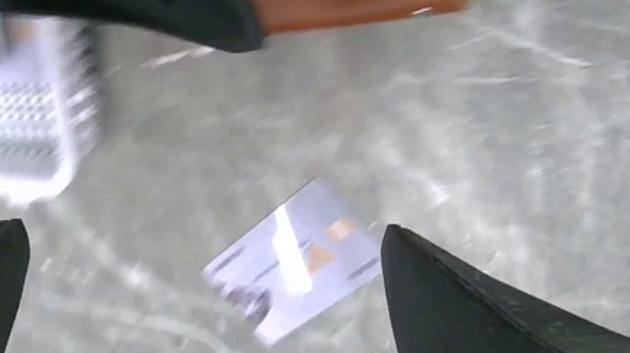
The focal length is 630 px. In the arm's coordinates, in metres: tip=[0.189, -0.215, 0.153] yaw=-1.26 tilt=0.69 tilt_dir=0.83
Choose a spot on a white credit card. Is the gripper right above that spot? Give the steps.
White credit card: pixel (299, 262)
Spot straight below the gripper: (340, 113)
Offset right in the picture ~ -0.016 m
Offset up in the picture ~ -0.077 m
Picture right, in the arm's axes = (cos(yaw), sin(yaw)) = (cos(-1.26), sin(-1.26)) = (0.306, -0.952)
Picture up, in the arm's axes = (-sin(yaw), cos(yaw)) = (0.952, 0.306)
Move = offset right * picture right + offset up * picture up = -0.016 * (0.306, -0.952) + (-0.077) * (0.952, 0.306) = (-0.078, -0.008) m
Target = tip + move = (0.189, -0.215) + (-0.078, -0.008) = (0.111, -0.223) m
Length of the move = sqrt((-0.078)**2 + (-0.008)**2) = 0.078 m
Lined up (within 0.02 m)? 0.078 >= 0.02, so no
